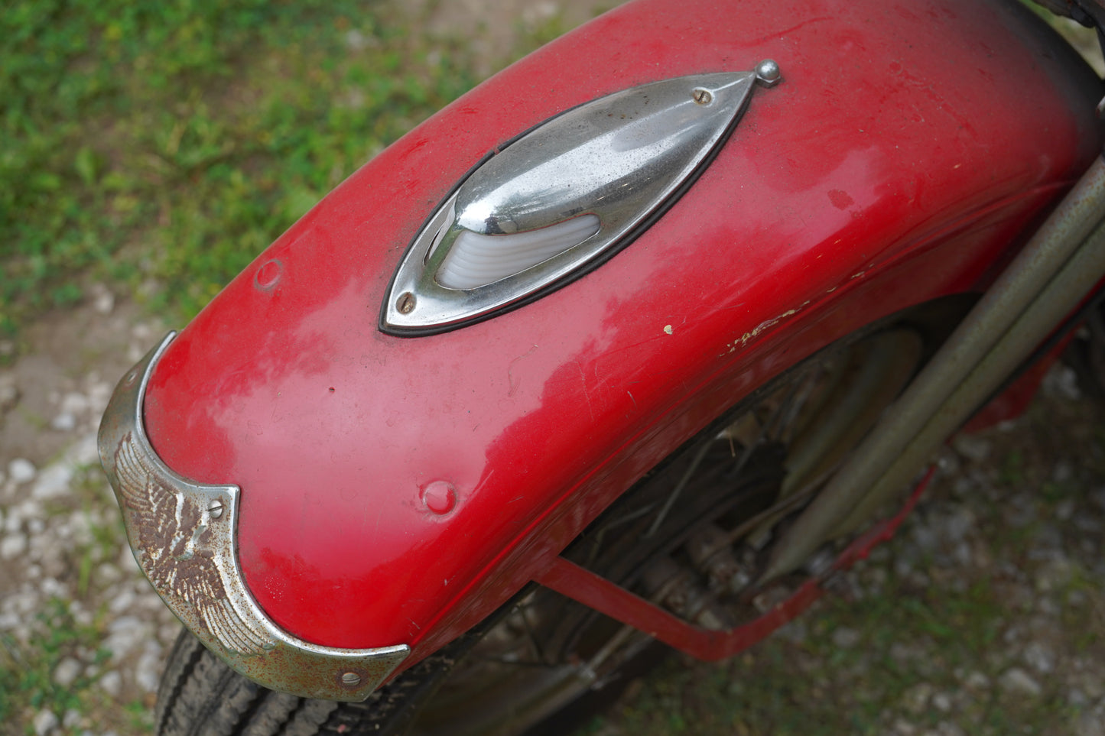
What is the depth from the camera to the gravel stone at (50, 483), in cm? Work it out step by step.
Opposite edges: (33, 487), (68, 487)
Actual size across the line of sight ≈ 2.1 cm
Apparent size = 68 − 33 = 35 px
Focal length ≈ 1610 px
Distance from the camera = focal length × actual size ÷ apparent size = 1610 × 2.1 ÷ 35 = 96.6 cm
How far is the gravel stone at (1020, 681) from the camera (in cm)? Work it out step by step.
Opposite edges: (1001, 676), (1041, 691)
Actual size across the line of sight ≈ 2.3 cm
Apparent size = √((1041 − 1001)² + (691 − 676)²) = 43 px
Distance from the camera = focal length × actual size ÷ apparent size = 1610 × 2.3 ÷ 43 = 86.1 cm
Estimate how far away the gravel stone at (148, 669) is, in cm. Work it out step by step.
Opposite edges: (155, 641), (143, 690)
Actual size across the line of sight ≈ 2.7 cm
Apparent size = √((155 − 143)² + (690 − 641)²) = 50 px
Distance from the camera = focal length × actual size ÷ apparent size = 1610 × 2.7 ÷ 50 = 86.9 cm
